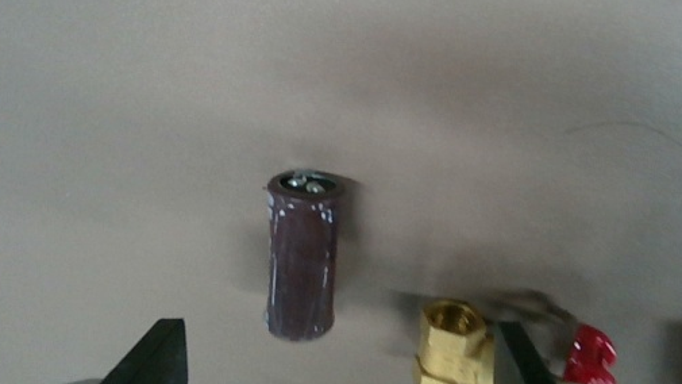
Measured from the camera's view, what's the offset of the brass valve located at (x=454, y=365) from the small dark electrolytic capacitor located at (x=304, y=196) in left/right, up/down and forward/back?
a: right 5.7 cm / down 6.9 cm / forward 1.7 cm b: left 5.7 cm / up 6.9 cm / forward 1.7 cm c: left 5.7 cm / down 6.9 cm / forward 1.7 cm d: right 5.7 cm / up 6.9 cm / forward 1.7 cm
a: right 5.7 cm / down 6.9 cm / forward 1.7 cm

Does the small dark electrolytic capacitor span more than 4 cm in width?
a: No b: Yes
a: No

